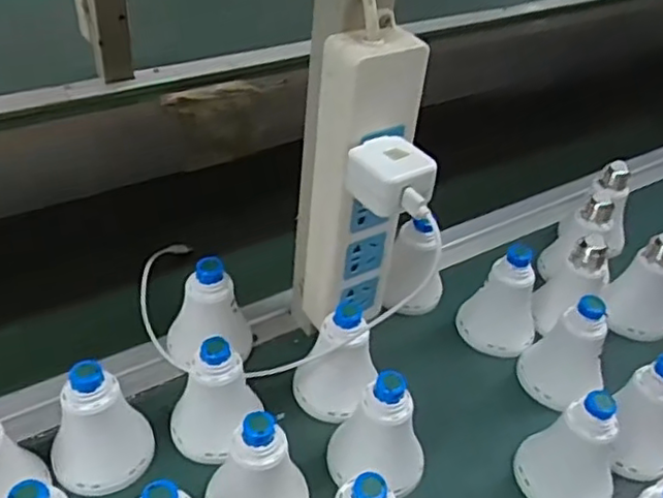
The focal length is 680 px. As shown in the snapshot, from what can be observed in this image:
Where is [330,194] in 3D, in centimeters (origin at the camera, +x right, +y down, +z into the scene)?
(0.0, -3.5, 43.7)

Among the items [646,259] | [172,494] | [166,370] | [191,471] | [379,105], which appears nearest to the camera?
[172,494]

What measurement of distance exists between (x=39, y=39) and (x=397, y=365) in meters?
0.837

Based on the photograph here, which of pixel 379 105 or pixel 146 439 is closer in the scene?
pixel 379 105

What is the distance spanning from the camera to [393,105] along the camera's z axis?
410mm

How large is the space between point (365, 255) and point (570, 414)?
170 millimetres

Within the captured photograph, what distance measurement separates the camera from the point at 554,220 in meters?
0.704

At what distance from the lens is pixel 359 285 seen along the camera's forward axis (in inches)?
19.81

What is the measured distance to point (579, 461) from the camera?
0.445 m

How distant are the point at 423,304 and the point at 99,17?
1.781 ft

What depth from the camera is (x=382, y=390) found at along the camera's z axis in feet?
1.374

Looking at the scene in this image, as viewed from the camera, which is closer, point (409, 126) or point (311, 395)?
point (409, 126)

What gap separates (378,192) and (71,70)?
0.826m

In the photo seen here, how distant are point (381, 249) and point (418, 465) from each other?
149 mm

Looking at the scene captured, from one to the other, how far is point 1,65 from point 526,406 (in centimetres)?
91.6

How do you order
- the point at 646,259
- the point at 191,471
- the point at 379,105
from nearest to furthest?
1. the point at 379,105
2. the point at 191,471
3. the point at 646,259

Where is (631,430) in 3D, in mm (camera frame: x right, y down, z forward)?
(211, 127, 475)

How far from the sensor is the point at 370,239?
47.2 cm

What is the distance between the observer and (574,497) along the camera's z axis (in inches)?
17.54

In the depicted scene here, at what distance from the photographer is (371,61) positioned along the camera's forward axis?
0.373 meters

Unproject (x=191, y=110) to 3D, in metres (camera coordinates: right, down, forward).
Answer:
(-0.143, -0.142, 0.692)

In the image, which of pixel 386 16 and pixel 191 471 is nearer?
pixel 386 16

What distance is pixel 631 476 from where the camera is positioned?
1.558ft
